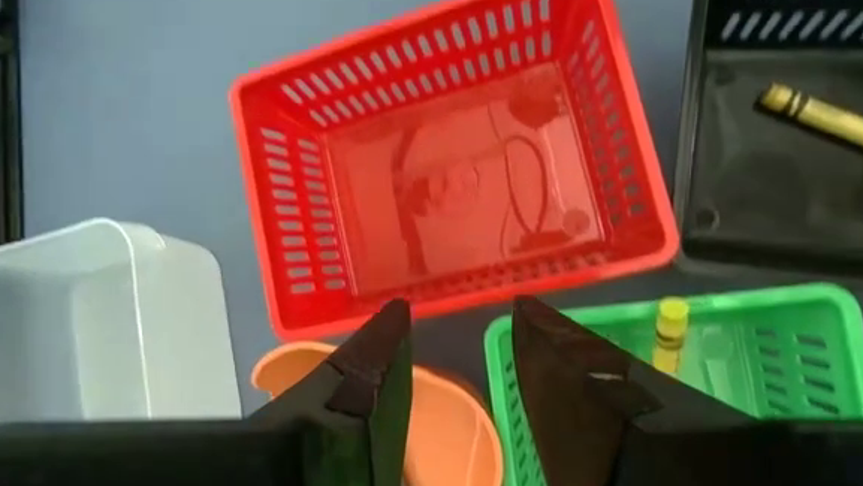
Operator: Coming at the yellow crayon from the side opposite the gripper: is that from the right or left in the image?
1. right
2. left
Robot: 1.
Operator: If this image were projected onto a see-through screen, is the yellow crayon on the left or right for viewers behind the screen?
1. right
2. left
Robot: 2.
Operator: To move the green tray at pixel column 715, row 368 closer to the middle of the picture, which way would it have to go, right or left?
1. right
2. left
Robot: 2.
